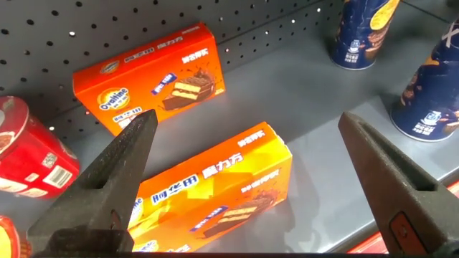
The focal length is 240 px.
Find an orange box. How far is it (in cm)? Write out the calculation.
Pixel: (163, 77)
Edge pixels: (88, 108), (218, 56)
Size in the image = √((218 - 88)² + (108 - 56)²) = 140 px
Physical size ≈ 17.4 cm
Depth = focal length × physical size / size in the image = 240 × 17.4 / 140 = 29.8 cm
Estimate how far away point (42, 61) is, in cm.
26.3
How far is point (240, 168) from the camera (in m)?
0.18
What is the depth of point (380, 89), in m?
0.33
